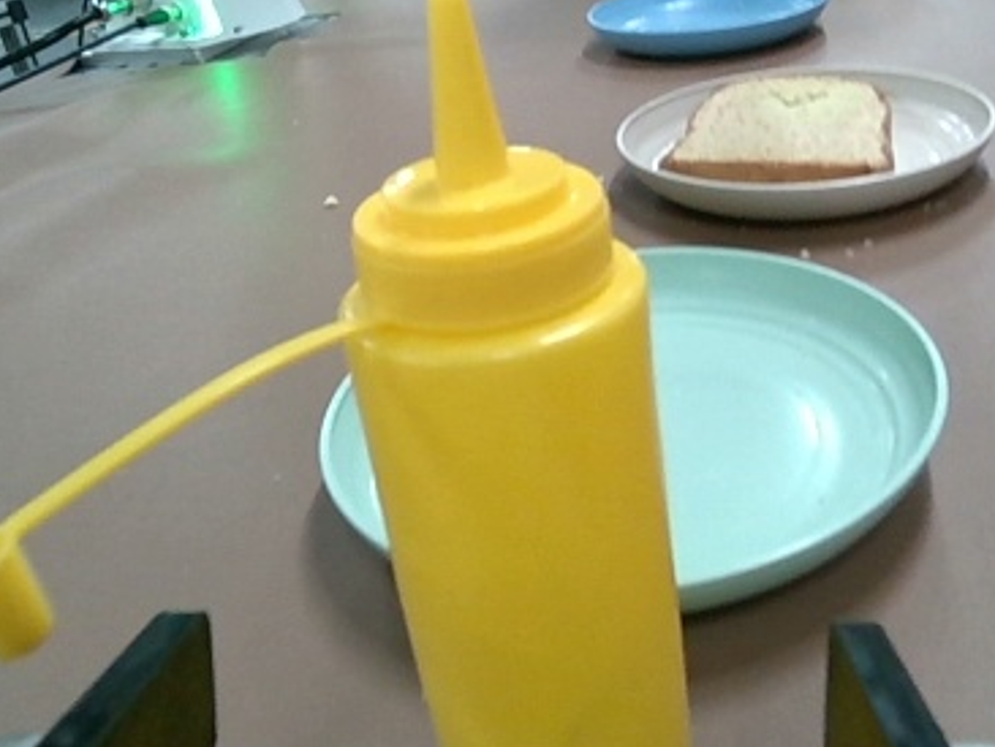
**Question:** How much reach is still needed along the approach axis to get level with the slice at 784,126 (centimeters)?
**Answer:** For the fingertips to be even with the slice at 784,126, the arm must advance 41.5 centimeters.

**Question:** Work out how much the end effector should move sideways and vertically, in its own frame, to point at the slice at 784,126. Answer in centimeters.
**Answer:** The in-plane displacement from the gripper axis to the slice at 784,126 amounts to 11.4 centimeters to the right and 8.4 centimeters up.

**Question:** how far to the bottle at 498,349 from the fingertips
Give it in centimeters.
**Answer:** Measured from the fingertips, the bottle at 498,349 is 5.4 centimeters away.

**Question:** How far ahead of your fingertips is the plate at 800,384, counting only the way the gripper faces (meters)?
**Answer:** Depth-wise, along the approach, the plate at 800,384 lies in front of the fingers by 0.197 meters.

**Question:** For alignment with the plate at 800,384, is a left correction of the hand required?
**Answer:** nope

